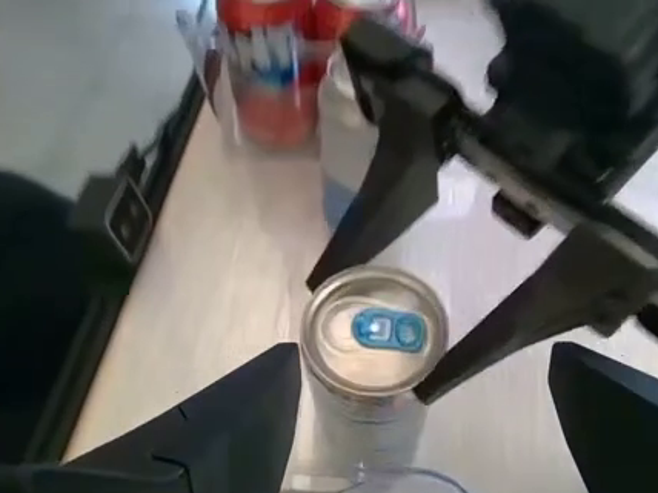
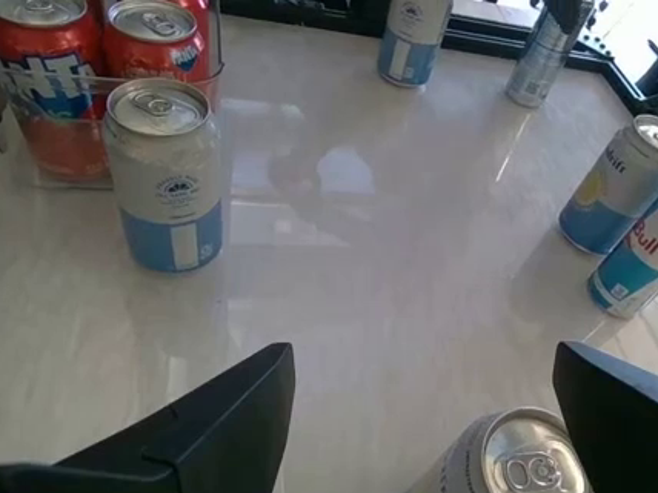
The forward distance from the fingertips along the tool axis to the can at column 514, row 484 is 6 centimetres.
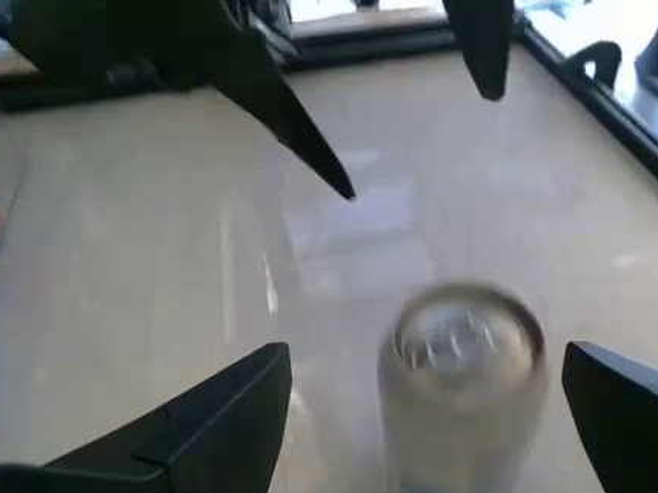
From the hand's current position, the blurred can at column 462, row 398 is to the right.
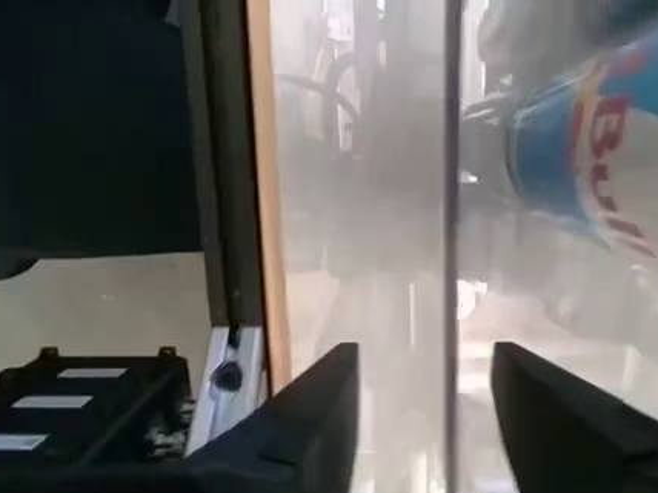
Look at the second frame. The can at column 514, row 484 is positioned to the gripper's right.
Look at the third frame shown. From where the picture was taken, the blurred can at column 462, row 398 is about 17 centimetres away.
